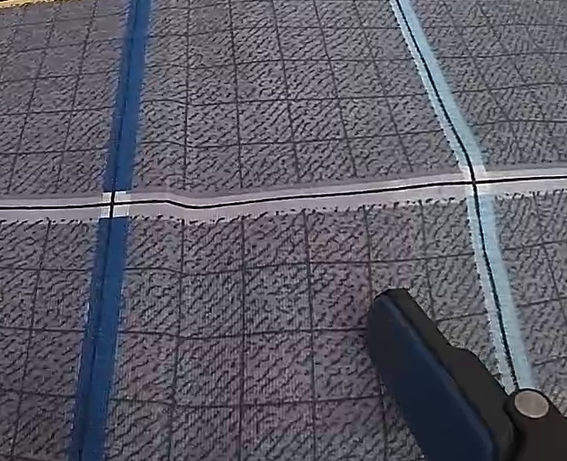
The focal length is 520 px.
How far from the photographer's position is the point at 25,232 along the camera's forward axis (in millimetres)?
135

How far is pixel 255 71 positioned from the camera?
0.168 meters

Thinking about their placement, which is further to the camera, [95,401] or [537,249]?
[537,249]

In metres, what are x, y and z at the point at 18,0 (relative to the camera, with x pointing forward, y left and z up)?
(0.188, 0.113, 0.100)

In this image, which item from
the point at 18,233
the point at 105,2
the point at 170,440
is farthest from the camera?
the point at 105,2

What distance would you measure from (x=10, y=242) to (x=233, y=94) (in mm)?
83

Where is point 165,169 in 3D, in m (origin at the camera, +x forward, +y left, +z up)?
(0.147, 0.034, 0.017)

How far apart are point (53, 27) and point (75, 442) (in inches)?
6.13

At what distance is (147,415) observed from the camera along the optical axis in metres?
0.113

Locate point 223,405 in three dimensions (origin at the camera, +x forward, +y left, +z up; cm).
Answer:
(11.6, 1.2, -4.1)

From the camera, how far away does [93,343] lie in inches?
4.75

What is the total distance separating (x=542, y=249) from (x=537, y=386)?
0.040m

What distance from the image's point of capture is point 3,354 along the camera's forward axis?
0.117m

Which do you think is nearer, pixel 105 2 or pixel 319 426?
pixel 319 426

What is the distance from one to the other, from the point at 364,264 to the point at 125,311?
6.2 centimetres

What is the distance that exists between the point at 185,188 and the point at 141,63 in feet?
0.183

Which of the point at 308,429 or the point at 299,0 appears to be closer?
the point at 308,429

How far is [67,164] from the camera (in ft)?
0.479

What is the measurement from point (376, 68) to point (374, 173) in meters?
0.044

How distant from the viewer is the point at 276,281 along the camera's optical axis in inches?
5.16

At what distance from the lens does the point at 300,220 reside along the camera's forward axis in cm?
14.0

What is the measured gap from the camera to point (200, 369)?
120 mm

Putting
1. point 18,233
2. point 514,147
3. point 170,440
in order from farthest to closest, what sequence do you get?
1. point 514,147
2. point 18,233
3. point 170,440
